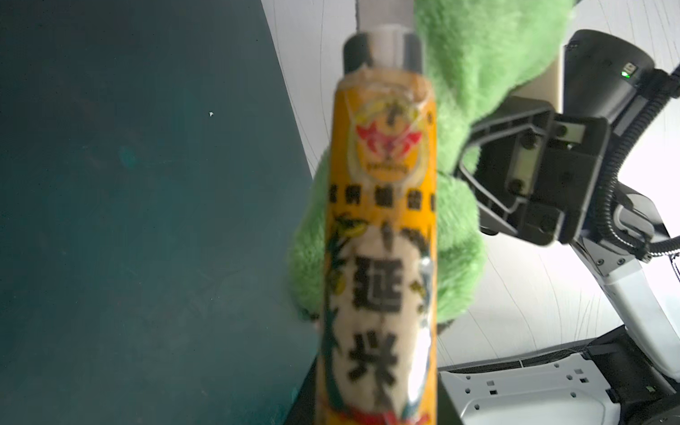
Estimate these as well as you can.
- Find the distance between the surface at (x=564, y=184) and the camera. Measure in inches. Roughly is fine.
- The camera is 6 inches from the surface at (x=564, y=184).
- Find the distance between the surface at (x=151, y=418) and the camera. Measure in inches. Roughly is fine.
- The camera is 7 inches from the surface at (x=151, y=418).
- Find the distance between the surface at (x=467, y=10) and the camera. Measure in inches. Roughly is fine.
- The camera is 3 inches from the surface at (x=467, y=10).
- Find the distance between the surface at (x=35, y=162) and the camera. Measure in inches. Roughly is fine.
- The camera is 6 inches from the surface at (x=35, y=162).
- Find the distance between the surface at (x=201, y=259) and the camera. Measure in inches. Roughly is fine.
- The camera is 10 inches from the surface at (x=201, y=259).
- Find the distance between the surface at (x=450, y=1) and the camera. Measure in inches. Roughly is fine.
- The camera is 3 inches from the surface at (x=450, y=1).
